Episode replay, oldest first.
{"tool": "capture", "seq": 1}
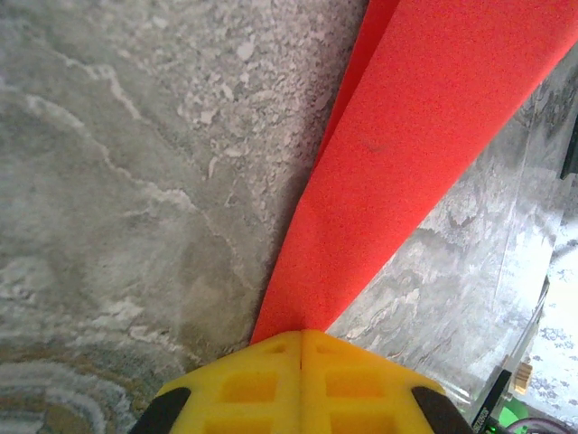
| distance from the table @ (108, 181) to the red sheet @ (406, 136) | 6.3 cm. |
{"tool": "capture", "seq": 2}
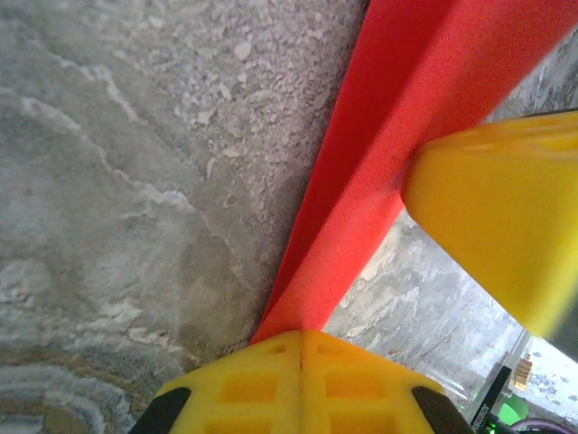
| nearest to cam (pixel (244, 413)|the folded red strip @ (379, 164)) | Pixel (244, 413). |
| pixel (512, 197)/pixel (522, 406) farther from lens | Pixel (522, 406). |
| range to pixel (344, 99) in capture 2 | 7.9 cm. |
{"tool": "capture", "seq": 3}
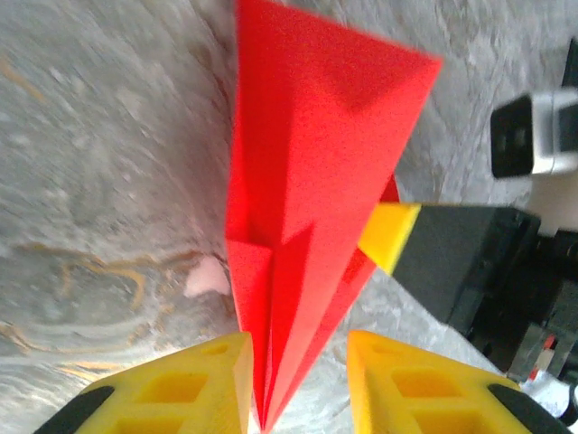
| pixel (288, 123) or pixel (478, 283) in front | Pixel (288, 123). |
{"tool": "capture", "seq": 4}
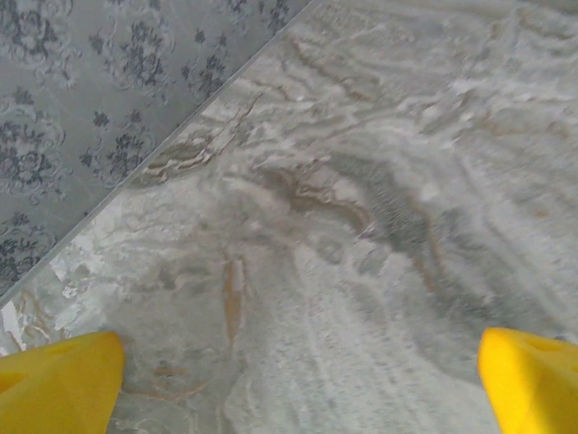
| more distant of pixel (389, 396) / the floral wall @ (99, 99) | The floral wall @ (99, 99). |
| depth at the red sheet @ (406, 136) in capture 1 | 8.2 cm. |
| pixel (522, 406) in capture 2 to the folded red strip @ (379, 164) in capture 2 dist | 60.0 cm. |
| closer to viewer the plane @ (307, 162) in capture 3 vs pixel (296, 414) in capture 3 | The plane @ (307, 162) in capture 3. |
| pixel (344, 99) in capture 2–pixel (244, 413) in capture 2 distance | 6.5 cm. |
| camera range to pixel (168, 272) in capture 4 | 21.7 cm. |
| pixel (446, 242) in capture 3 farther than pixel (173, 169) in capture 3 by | 2.2 cm. |
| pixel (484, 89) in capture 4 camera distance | 27.2 cm. |
